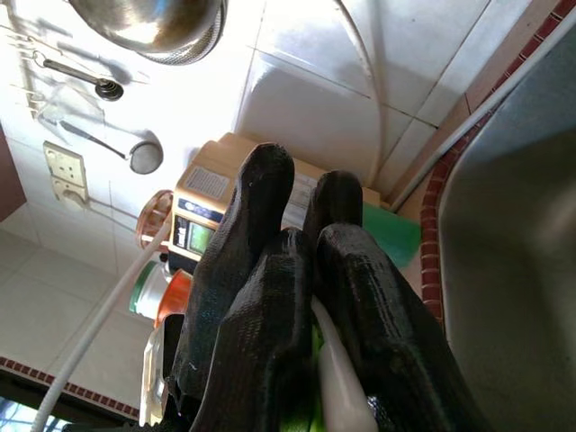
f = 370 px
Is the point at x=121, y=196 in front of the point at x=420, y=172, as seen from the camera?
A. No
B. Yes
-> A
what depth is the point at x=46, y=196 at
A. 87cm
B. 54cm
-> A
camera-to-point at x=45, y=23 minus camera-to-point at x=149, y=348?
A. 39cm
B. 20cm
-> A
closest to cam between the point at x=32, y=260 and the point at x=515, y=28?
A. the point at x=32, y=260
B. the point at x=515, y=28
-> B
I'd like to know the distance between the point at x=420, y=172 and the point at x=32, y=260.
A. 109cm
B. 58cm
-> A
what is distance between the point at x=46, y=196 and the point at x=121, y=196
A. 11cm
B. 24cm
C. 50cm
-> B
Can you estimate how far the point at x=45, y=23 is from the point at x=149, y=348?
A. 13cm
B. 6cm
C. 28cm
D. 61cm
-> D
